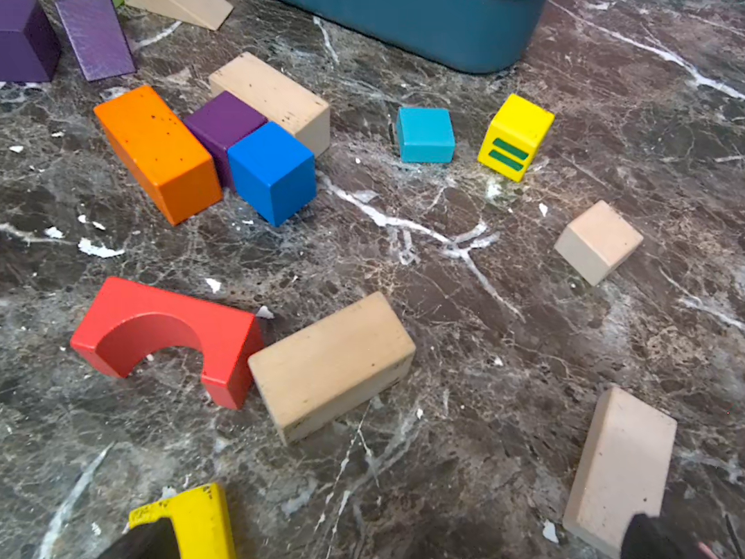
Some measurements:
- If the left half of the photo were blacked out, could you still see the orange block at (151, 138)?
= no
- Which half of the picture (right or left) would you mask so that the orange block at (151, 138) stays visible?
= right
- If the purple cube at (225, 121) were slid straight up to the top edge of the photo, would it still be in the right half?
= no
- Suppose a calibration error shifted a marker from the purple cube at (225, 121) to the purple brick at (86, 14). In which direction is the shift, right or left?
= left
